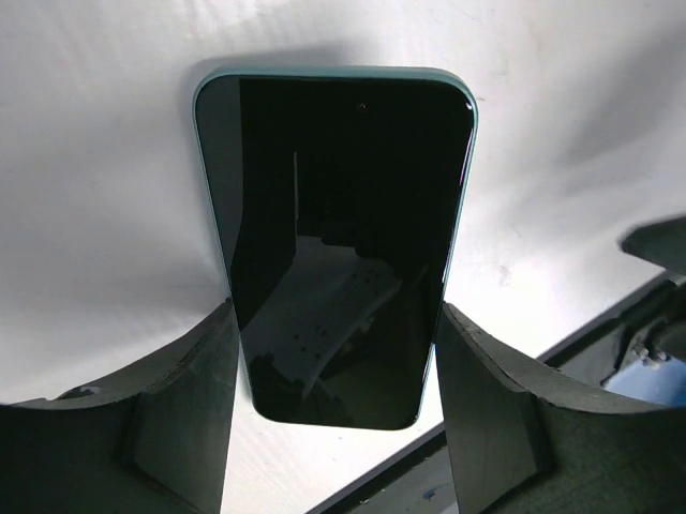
<question>what depth is the dark phone located at (338, 214) at</question>
<answer>approximately 4.6 in</answer>
<question>Which is farther out, the point at (279, 348) or the point at (613, 183)?</question>
<answer>the point at (613, 183)</answer>
<question>Depth check: which is nearer the camera, the point at (652, 338) or the point at (249, 55)?</question>
<answer>the point at (249, 55)</answer>
<question>Depth to the point at (2, 183), please.</question>
<answer>approximately 3.8 in</answer>
<question>Given the point at (518, 160) and the point at (132, 447), return the one farther from the camera.</question>
<answer>the point at (518, 160)</answer>
